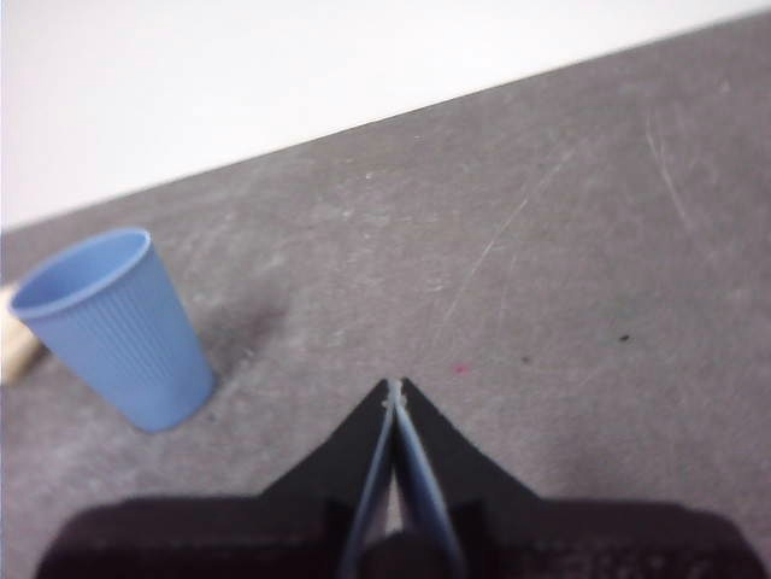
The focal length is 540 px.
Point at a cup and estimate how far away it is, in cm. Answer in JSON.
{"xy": [100, 302], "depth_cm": 28.5}
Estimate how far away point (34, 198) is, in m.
0.800
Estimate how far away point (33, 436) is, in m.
0.379
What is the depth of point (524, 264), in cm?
36.5
